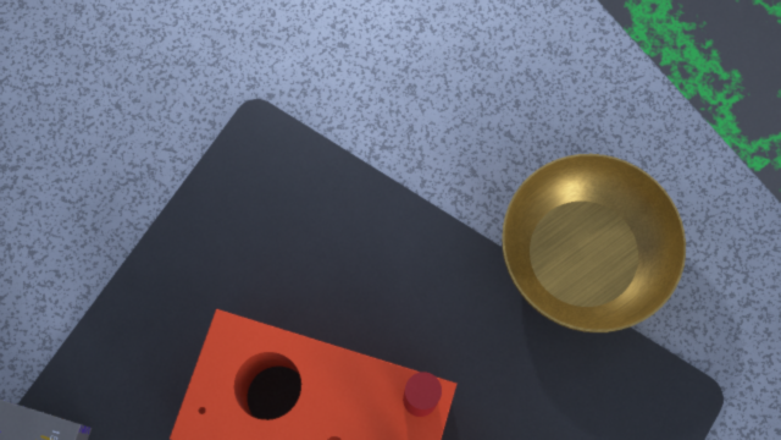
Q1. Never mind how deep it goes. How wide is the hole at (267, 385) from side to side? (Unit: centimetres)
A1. 4.1

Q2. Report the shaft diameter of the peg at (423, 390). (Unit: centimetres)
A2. 2.1

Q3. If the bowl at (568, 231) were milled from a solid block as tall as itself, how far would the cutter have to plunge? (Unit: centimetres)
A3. 3.4

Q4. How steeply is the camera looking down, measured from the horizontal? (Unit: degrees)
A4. 74

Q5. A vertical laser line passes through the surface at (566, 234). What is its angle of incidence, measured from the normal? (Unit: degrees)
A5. 0

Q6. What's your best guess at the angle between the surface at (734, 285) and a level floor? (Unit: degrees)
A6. 0

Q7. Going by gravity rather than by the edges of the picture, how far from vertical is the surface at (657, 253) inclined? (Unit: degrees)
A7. 43

